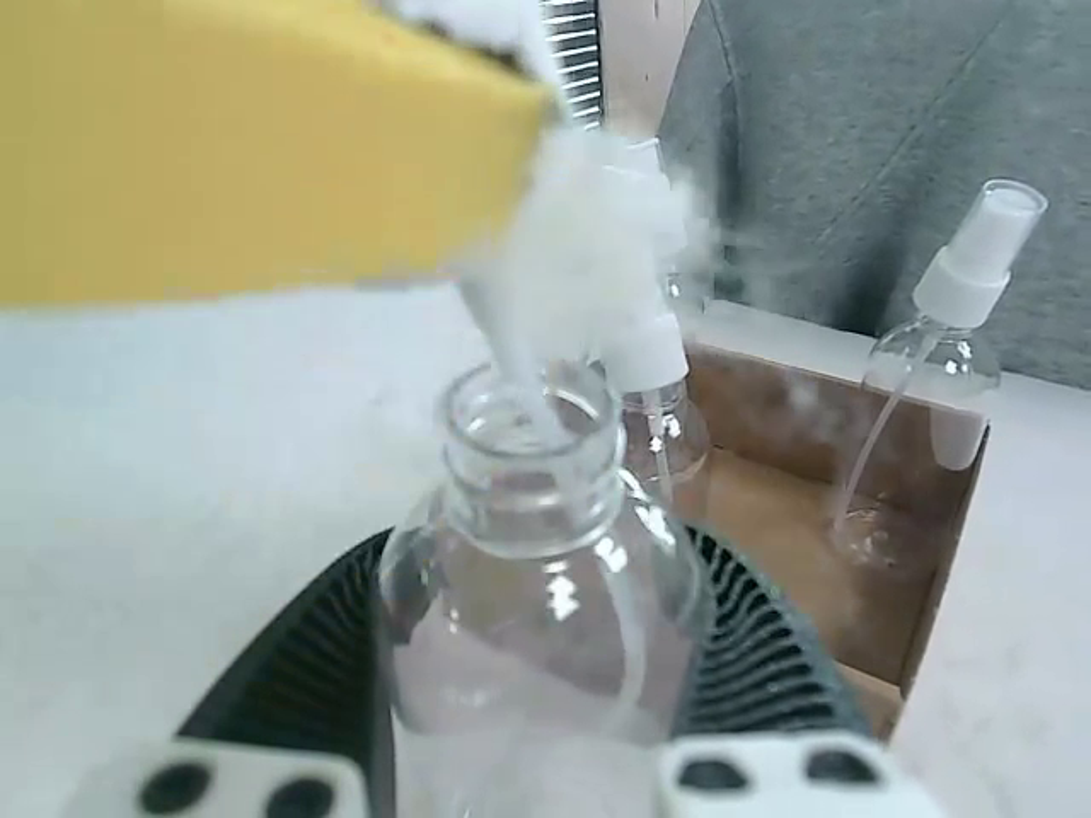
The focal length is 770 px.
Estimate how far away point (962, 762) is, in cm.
25.2
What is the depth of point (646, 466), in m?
0.243
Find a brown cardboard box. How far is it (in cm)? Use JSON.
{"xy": [786, 426], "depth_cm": 37.4}
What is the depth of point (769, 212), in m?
0.531
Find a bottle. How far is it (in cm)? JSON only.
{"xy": [542, 592], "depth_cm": 10.1}
